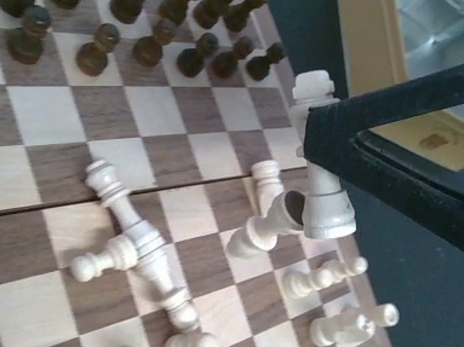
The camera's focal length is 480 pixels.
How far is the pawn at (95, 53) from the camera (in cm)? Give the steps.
Real span ≈ 2.9 cm
Edges: (83, 72), (114, 25)
Apparent span = √((114 - 83)² + (72 - 25)²) = 56 px
Distance = focal length · real span / apparent span = 480 · 2.9 / 56 = 24.9 cm
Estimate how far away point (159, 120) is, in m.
0.258
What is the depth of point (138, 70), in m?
0.259
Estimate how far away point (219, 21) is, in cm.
31.0
